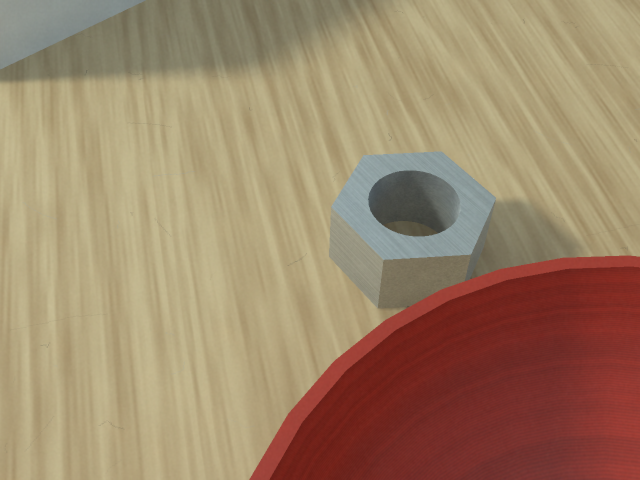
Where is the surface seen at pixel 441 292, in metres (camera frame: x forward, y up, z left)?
(0.167, -0.010, -0.024)

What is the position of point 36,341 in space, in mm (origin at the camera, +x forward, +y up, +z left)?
(214, -26, 73)

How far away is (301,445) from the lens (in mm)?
148

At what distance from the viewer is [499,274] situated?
170 millimetres

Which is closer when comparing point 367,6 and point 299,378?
point 299,378

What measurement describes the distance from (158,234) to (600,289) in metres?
0.124

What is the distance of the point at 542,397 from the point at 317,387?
2.31 inches

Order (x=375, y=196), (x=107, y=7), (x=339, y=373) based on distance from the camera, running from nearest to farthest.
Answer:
(x=339, y=373)
(x=375, y=196)
(x=107, y=7)

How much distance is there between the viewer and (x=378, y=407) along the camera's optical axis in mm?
165

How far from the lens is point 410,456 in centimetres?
17.2

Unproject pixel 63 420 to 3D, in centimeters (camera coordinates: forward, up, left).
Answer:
(20.0, -4.3, 6.1)

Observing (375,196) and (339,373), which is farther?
(375,196)

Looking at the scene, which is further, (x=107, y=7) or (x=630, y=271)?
(x=107, y=7)

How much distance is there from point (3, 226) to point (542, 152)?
166mm

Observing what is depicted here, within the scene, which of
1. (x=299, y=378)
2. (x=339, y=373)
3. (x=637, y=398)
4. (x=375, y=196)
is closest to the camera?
(x=339, y=373)

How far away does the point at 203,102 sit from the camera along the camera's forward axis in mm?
280

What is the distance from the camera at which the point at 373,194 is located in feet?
0.752

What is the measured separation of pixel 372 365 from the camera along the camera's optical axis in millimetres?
159

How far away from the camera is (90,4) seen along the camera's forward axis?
302 millimetres

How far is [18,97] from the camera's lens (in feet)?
0.916

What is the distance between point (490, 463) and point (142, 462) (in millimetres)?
79

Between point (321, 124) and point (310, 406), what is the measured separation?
5.58 inches

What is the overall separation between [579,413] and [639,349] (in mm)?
19
